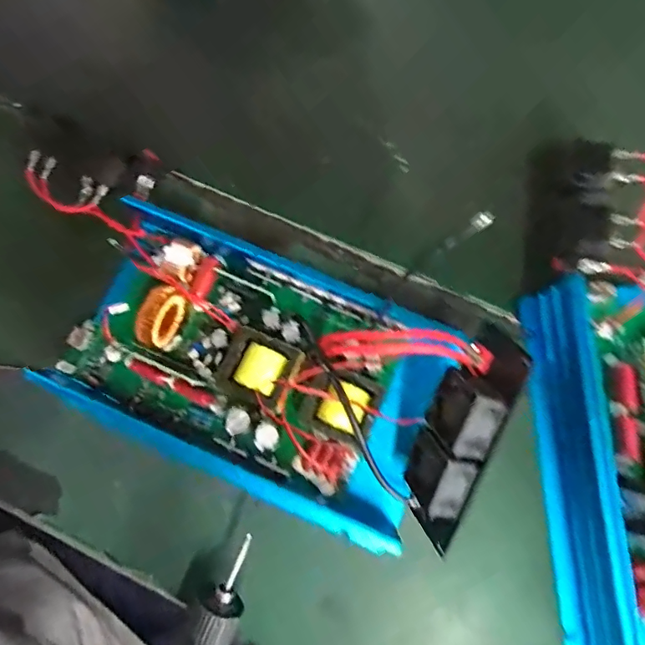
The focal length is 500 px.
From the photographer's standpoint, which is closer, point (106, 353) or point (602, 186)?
point (106, 353)

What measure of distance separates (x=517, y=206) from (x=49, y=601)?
1.756 feet

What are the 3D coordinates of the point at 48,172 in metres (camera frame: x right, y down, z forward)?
(-0.218, -0.119, 0.396)

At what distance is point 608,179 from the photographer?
0.392m

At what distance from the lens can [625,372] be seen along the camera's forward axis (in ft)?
1.106

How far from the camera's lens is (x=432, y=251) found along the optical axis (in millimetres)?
505

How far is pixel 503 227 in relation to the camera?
48.8cm

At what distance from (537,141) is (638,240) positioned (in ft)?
0.425

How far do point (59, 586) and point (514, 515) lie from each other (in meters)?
0.381

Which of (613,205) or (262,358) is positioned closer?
(262,358)

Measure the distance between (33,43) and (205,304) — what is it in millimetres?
240

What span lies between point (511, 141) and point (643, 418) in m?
0.256

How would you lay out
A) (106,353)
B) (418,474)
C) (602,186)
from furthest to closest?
(602,186) > (106,353) > (418,474)

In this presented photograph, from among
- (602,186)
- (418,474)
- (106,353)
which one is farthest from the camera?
(602,186)

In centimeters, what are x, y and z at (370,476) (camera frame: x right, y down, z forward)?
(3.3, 10.7, 34.7)

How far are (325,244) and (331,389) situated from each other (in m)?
0.127

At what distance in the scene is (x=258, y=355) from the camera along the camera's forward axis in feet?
1.086

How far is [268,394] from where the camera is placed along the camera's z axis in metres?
0.326

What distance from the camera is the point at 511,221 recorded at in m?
0.485

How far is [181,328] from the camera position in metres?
0.368

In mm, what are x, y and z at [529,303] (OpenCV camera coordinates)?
(156, -14, 376)

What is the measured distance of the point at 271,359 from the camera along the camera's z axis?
0.331 m

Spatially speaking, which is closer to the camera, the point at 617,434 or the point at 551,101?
the point at 617,434
